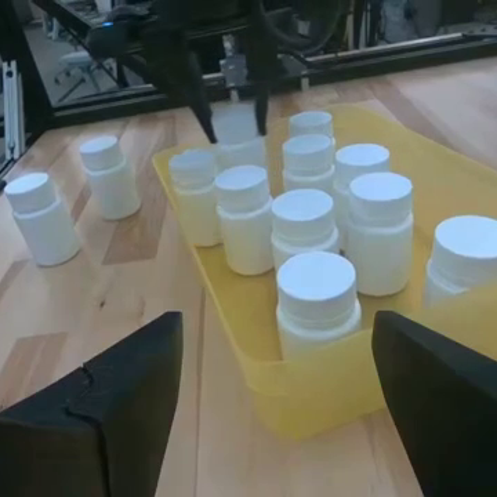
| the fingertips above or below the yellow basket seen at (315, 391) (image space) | Above |
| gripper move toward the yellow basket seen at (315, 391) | Right: 2.3 centimeters, down: 6.9 centimeters, forward: 6.4 centimeters |
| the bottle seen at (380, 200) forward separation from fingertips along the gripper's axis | 14.8 centimeters |
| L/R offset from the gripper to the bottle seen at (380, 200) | Right: 6.9 centimeters |
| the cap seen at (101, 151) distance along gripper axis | 30.2 centimeters |
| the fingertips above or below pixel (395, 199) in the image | Below |
